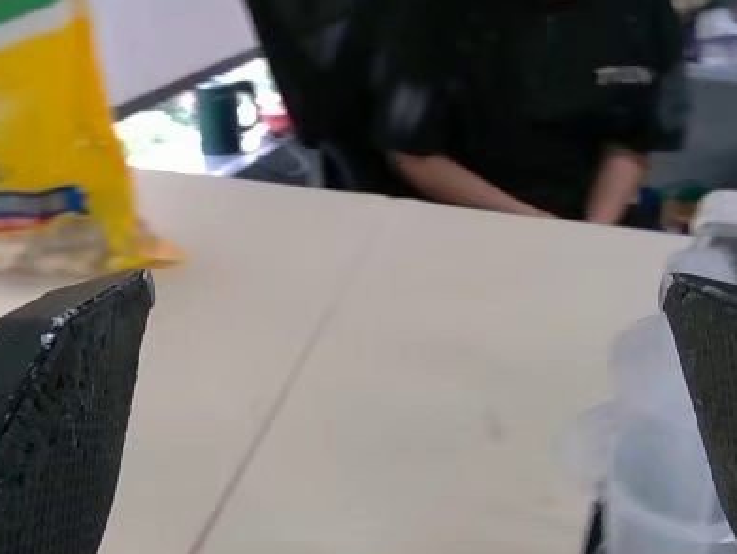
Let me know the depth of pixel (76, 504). 7.4 centimeters
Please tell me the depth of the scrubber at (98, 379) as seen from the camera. No scrubber visible
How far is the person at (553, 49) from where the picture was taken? 102.3 centimeters
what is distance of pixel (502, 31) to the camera 101.8 centimeters
